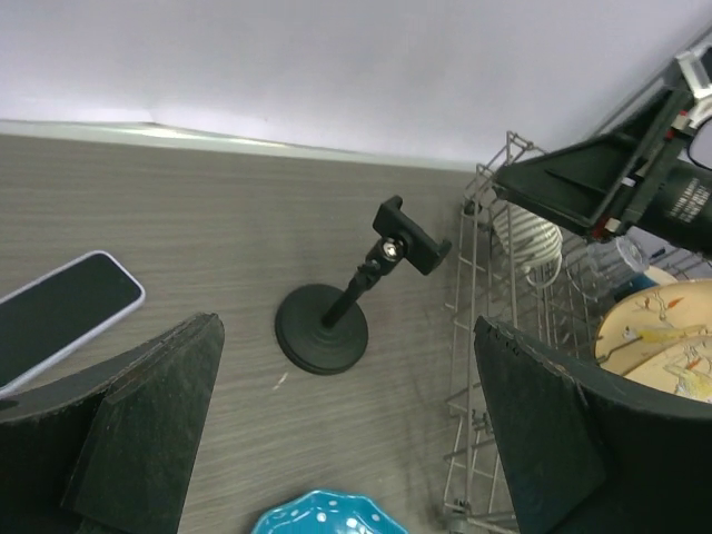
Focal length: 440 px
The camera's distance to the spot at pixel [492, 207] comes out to 73.5 centimeters.
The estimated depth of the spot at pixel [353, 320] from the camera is 52.3 centimeters.
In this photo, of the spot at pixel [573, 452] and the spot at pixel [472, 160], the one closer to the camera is the spot at pixel [573, 452].
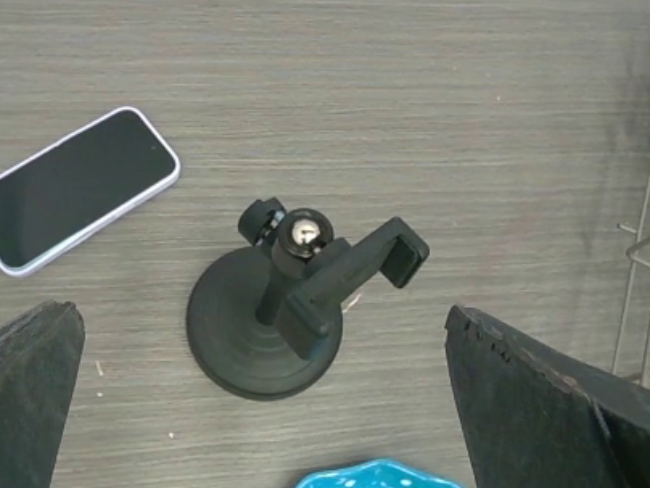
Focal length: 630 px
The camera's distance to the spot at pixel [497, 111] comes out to 56.9 centimeters.
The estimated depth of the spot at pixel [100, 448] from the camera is 40.5 centimeters.
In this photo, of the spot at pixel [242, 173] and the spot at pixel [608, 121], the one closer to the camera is the spot at pixel [242, 173].
